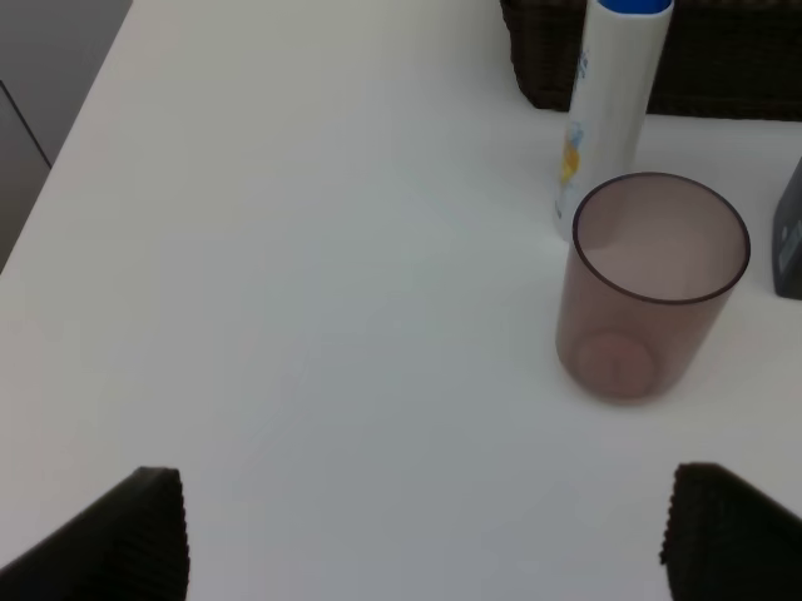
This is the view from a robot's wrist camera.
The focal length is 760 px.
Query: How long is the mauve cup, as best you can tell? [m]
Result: 0.107 metres
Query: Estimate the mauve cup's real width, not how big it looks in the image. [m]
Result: 0.067 metres
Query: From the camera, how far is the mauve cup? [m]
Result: 0.369 metres
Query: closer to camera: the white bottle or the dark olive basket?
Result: the white bottle
